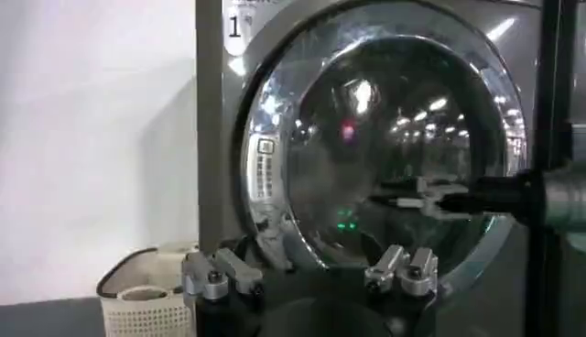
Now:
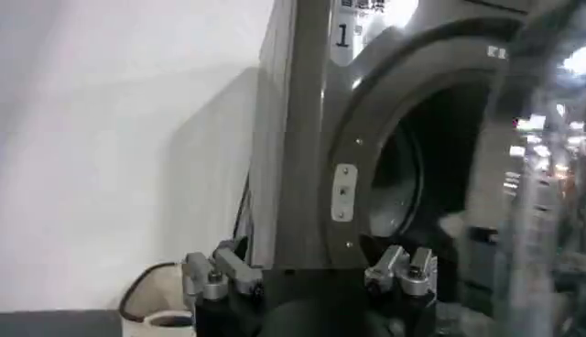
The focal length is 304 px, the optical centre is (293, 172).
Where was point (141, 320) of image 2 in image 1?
[115, 296]
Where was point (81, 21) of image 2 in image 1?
[44, 34]
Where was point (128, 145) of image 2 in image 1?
[103, 146]
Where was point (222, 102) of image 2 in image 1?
[186, 96]
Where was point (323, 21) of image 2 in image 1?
[216, 16]
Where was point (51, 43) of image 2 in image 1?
[18, 58]
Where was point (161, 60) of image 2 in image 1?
[124, 63]
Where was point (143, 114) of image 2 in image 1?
[113, 115]
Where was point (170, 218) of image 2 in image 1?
[150, 210]
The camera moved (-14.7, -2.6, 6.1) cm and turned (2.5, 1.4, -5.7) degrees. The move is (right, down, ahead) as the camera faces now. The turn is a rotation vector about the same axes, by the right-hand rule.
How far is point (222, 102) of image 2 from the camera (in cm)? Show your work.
Same point in image 1: (186, 96)
Lens distortion: small
With the camera's turn undone = (186, 96) rotated by (-2.5, -1.4, 5.7) degrees = (186, 99)
Parallax in x = 186 − 222 = -36 px
Pixels from centre = 186 − 293 = -107 px
Depth = (focal length × move right − pixels from centre × move ahead) ÷ parallax = (304 × (-14.7) − (-107) × 6.1) ÷ (-36) = (-4468.8 − (-652.7)) ÷ (-36) = -3816.1 ÷ (-36) = 106.0 cm
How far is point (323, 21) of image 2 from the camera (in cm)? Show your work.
Same point in image 1: (216, 16)
Lens distortion: small
With the camera's turn undone = (216, 16) rotated by (-2.5, -1.4, 5.7) degrees = (225, 24)
Parallax in x = 225 − 323 = -98 px
Pixels from centre = 225 − 293 = -68 px
Depth = (focal length × move right − pixels from centre × move ahead) ÷ parallax = (304 × (-14.7) − (-68) × 6.1) ÷ (-98) = (-4468.8 − (-414.8)) ÷ (-98) = -4054 ÷ (-98) = 41.4 cm
